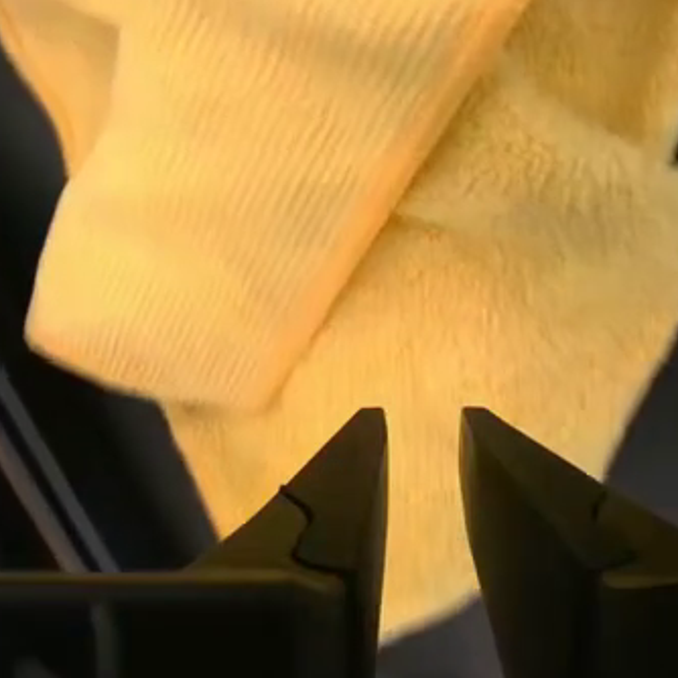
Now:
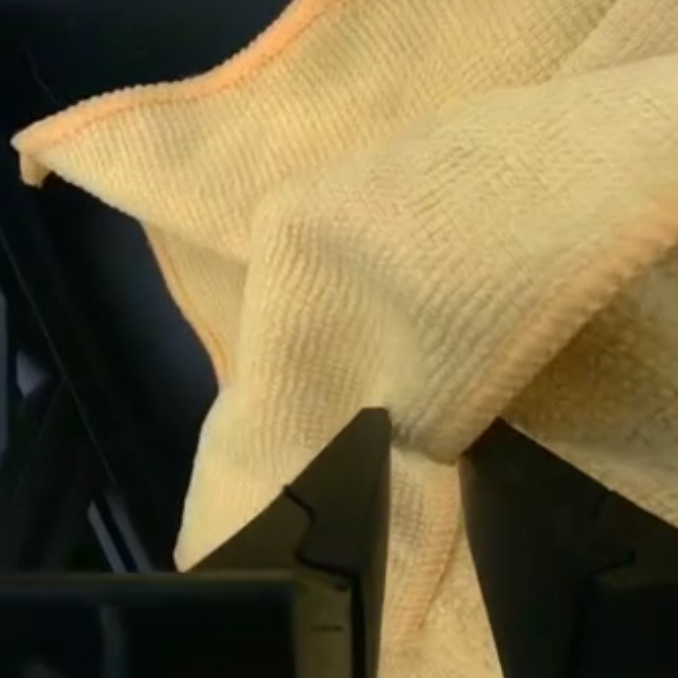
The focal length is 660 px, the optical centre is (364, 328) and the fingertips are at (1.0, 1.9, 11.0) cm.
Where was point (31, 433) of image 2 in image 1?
out of view
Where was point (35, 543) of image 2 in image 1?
out of view
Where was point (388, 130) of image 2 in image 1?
out of view
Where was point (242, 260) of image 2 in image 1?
[105, 17]
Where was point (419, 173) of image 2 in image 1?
out of view
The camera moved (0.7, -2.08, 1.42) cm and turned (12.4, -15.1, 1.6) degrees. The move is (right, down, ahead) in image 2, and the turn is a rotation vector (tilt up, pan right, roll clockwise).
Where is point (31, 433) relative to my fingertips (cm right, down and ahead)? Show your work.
Match in image 1: out of view, so can't triangulate
Depth by eye ≈ 17.2 cm
Right of the camera = (x - centre x) · depth / focal length = (31 - 364) · 17.2 / 660 = -8.7 cm
Down from the camera = (y - centre y) · depth / focal length = (433 - 328) · 17.2 / 660 = 2.7 cm
From the fingertips = (right, down, depth) - fingertips = (-8.7, 2.7, 17.2) - (1.0, 1.9, 11.0) = (-9.7, 0.8, 6.2) cm
If I closed now, would that point be between the fingertips? no
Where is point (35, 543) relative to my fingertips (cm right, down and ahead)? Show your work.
Match in image 1: out of view, so can't triangulate
Depth by eye ≈ 16.3 cm
Right of the camera = (x - centre x) · depth / focal length = (35 - 364) · 16.3 / 660 = -8.1 cm
Down from the camera = (y - centre y) · depth / focal length = (543 - 328) · 16.3 / 660 = 5.3 cm
From the fingertips = (right, down, depth) - fingertips = (-8.1, 5.3, 16.3) - (1.0, 1.9, 11.0) = (-9.1, 3.4, 5.3) cm
If I closed now, would that point be between the fingertips? no
